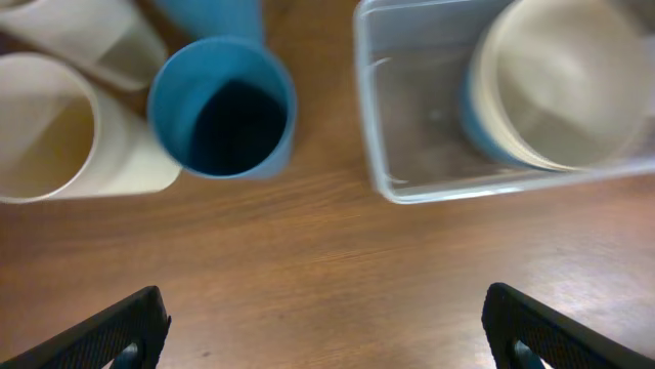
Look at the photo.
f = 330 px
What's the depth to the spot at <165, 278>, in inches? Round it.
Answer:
Its depth is about 14 inches.
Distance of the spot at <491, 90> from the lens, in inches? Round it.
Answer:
12 inches or so.
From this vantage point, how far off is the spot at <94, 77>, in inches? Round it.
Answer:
It's 15 inches away.
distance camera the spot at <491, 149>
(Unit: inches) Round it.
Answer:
It's 13 inches away.
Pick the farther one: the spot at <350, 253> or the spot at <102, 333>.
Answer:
I think the spot at <350, 253>.
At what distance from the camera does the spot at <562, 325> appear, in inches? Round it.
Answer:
The camera is 3 inches from the spot at <562, 325>.
